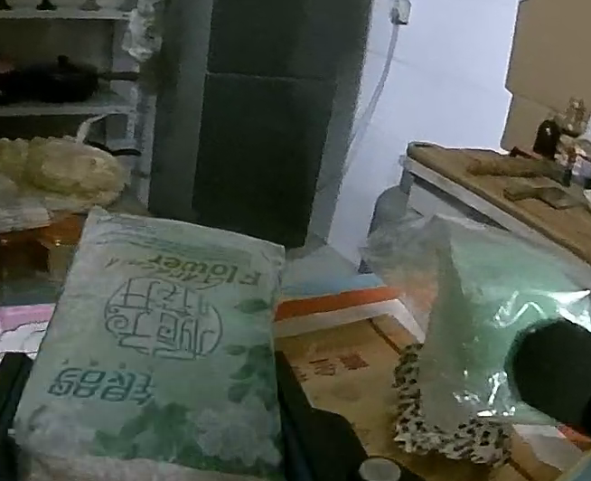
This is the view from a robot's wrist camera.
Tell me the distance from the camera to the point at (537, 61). 1.55 metres.
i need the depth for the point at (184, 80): 1.94 metres.
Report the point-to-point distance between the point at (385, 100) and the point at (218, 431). 2.18 metres.
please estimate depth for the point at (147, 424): 0.09 metres.
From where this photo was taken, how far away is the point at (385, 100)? 2.16 metres.
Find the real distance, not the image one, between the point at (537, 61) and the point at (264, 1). 0.94 metres.
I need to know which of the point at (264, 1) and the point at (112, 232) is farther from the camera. The point at (264, 1).
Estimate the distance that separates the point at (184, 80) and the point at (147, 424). 1.98 metres.
